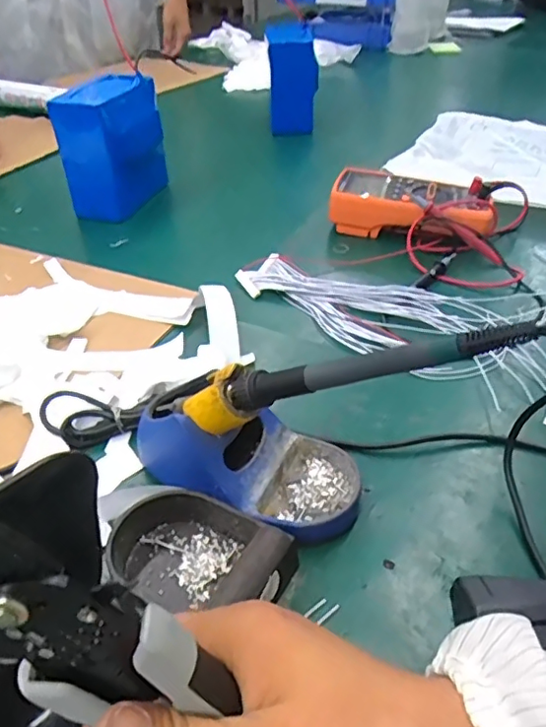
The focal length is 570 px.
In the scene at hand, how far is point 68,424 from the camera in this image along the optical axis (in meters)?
0.425

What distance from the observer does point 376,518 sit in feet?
1.206

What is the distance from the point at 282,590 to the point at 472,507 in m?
0.140

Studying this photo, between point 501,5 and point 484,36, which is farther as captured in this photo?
point 501,5

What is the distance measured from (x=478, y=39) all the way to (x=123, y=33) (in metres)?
0.842

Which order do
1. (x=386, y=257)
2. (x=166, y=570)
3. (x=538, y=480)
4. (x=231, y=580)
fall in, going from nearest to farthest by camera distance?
1. (x=231, y=580)
2. (x=166, y=570)
3. (x=538, y=480)
4. (x=386, y=257)

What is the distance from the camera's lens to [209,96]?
1.154 m

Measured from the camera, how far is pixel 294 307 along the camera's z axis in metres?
0.561

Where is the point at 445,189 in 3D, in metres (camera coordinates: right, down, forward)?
(0.198, -0.199, 0.651)

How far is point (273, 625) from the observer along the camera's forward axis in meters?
0.205

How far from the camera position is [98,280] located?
0.598 meters

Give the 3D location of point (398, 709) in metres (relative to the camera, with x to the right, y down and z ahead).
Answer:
(0.042, 0.117, 0.191)

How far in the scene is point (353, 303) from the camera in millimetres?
552

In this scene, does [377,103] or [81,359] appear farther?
[377,103]

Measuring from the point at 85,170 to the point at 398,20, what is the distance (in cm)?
90.9

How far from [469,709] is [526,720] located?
0.72 inches

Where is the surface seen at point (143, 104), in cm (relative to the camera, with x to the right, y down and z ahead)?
(-16.0, -32.0, 70.2)

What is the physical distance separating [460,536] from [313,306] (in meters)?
0.267

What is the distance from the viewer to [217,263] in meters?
0.664

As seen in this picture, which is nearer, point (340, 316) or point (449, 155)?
point (340, 316)

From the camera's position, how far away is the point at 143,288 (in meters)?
0.584

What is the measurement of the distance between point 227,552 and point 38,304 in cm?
32.9

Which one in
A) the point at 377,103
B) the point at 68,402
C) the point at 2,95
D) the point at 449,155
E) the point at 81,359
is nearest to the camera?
the point at 68,402
